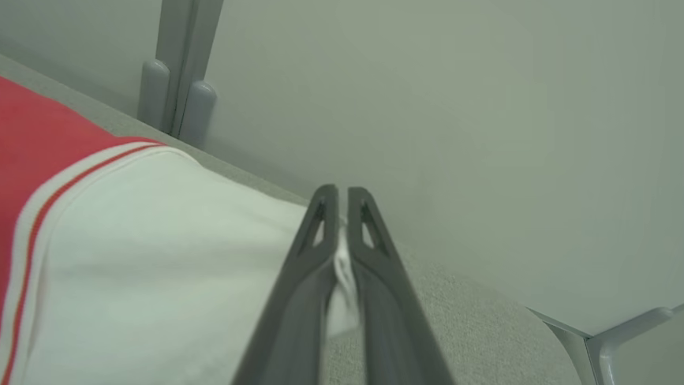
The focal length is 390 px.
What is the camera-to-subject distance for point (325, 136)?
594 millimetres

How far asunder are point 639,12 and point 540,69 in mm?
116

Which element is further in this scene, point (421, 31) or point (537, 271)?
point (537, 271)

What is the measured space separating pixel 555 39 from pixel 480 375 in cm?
38.9

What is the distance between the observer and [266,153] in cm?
62.8

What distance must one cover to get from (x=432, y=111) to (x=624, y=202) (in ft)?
1.091

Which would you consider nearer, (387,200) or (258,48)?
(258,48)

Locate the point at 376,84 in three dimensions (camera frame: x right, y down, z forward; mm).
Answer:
(47, -148, 530)

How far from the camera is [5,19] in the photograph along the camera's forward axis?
20.89 inches

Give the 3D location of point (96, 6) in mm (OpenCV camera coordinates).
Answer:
(-341, -258, 505)

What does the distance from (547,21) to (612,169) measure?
25.0 cm

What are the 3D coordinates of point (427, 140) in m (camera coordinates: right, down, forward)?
(0.126, -0.078, 0.576)

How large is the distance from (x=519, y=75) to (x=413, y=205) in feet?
0.847

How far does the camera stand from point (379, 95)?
21.27 inches

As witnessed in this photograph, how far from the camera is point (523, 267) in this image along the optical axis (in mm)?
715

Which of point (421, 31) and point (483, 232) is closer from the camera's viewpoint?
point (421, 31)

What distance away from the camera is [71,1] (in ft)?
1.655

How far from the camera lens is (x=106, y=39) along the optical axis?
536mm

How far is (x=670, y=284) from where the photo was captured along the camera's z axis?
69.8 cm

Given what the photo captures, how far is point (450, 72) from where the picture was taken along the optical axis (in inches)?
19.97

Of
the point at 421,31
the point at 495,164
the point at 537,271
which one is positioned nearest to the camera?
the point at 421,31

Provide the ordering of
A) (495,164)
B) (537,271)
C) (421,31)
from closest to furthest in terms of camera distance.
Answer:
1. (421,31)
2. (495,164)
3. (537,271)

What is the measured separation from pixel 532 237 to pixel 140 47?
685mm
